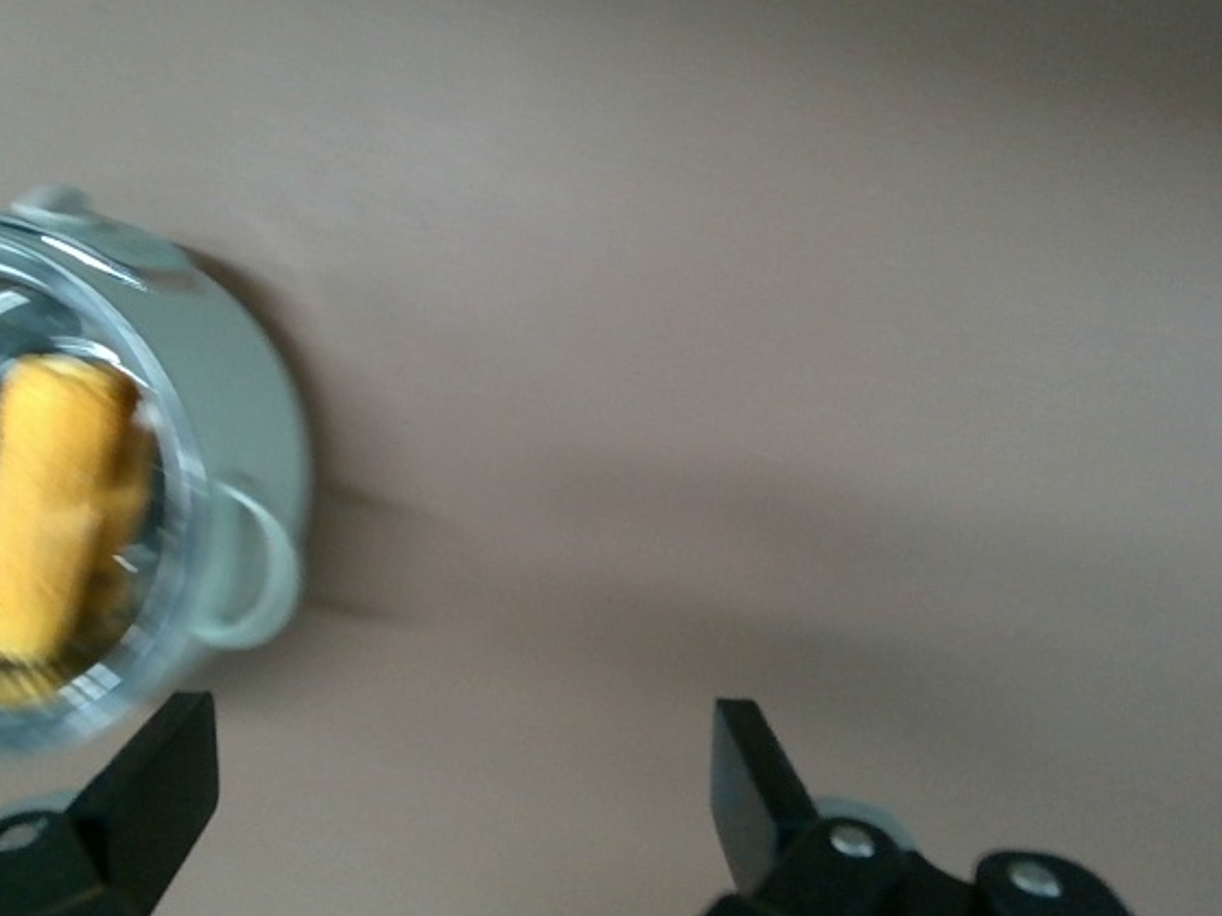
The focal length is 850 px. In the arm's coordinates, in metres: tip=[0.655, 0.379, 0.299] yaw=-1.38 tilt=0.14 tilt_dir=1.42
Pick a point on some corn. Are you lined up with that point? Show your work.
Corn: pixel (64, 412)
Spot straight below the gripper: (577, 480)
Error right in the picture ≈ -0.234 m
Error up in the picture ≈ 0.045 m
Picture right, in the arm's axes = (cos(yaw), sin(yaw)) = (cos(-1.38), sin(-1.38)) = (0.190, -0.982)
Picture up, in the arm's axes = (-sin(yaw), cos(yaw)) = (0.982, 0.190)
Move = error right * picture right + error up * picture up = -0.234 * (0.190, -0.982) + 0.045 * (0.982, 0.190) = (0.000, 0.238) m
New position = tip + move = (0.655, 0.379) + (0.000, 0.238) = (0.655, 0.617) m
Distance to move = sqrt(0.000^2 + 0.238^2) = 0.238 m
Lined up (within 0.02 m)? 0.238 >= 0.02, so no
